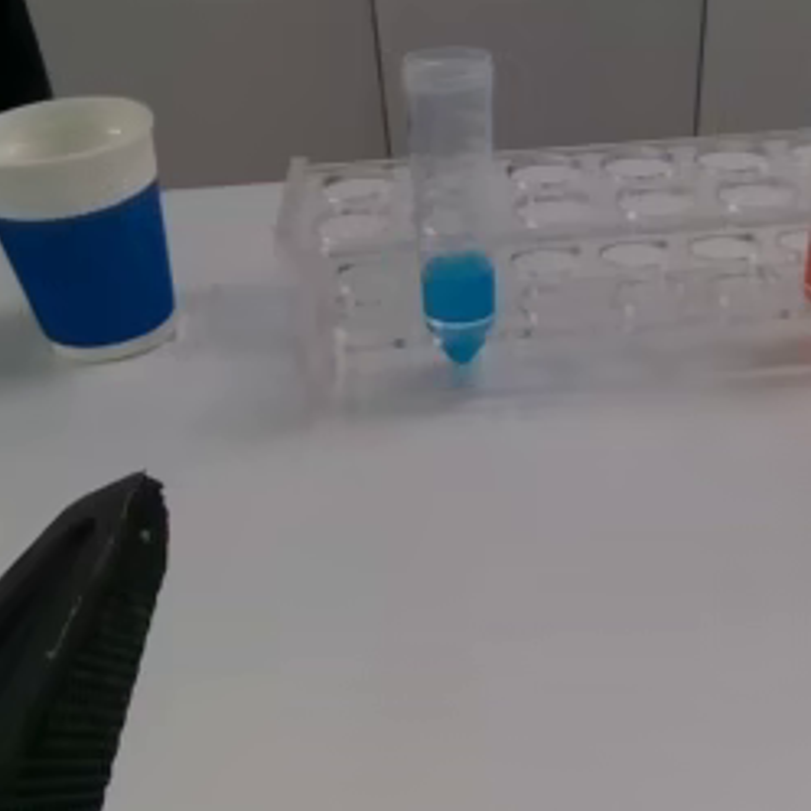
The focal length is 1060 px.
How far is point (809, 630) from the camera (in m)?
0.310
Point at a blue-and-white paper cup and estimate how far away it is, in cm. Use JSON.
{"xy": [63, 164], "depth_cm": 39.3}
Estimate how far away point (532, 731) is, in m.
0.288
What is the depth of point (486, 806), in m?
0.270
